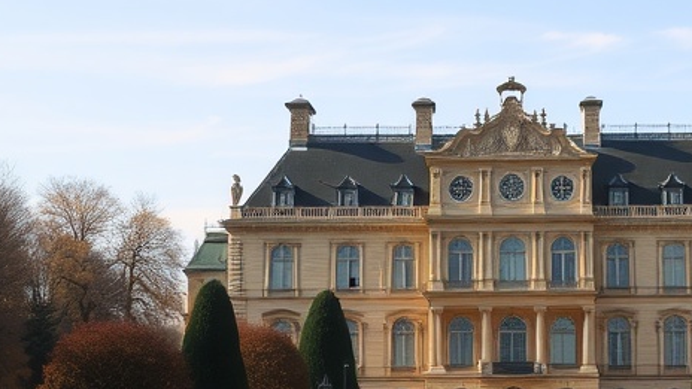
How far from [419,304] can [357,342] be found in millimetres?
3514

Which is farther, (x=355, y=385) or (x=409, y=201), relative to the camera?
(x=409, y=201)

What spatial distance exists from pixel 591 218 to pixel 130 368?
32.7m

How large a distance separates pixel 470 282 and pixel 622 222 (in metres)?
7.99

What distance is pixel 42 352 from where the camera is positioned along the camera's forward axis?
64.8m

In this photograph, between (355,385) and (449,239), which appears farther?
(449,239)

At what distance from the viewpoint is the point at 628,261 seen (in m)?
64.7

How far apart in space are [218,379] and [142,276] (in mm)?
30667

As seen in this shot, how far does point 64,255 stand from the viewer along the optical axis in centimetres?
6939

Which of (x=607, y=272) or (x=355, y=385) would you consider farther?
(x=607, y=272)

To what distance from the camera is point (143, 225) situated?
72.7 m

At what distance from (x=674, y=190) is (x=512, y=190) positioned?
27.0 ft

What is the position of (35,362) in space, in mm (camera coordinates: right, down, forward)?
(-14389, 7879, 64877)

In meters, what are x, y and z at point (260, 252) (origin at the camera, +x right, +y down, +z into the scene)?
(-4.11, 2.83, 66.34)

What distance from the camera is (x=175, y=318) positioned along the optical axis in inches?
3118

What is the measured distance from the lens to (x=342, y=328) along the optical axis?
5210 cm

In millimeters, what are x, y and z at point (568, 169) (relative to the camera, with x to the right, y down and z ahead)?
(10650, -1227, 63916)

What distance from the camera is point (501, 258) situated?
6421cm

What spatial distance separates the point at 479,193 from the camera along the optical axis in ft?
210

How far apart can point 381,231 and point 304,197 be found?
168 inches

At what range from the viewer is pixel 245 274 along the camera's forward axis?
6628cm
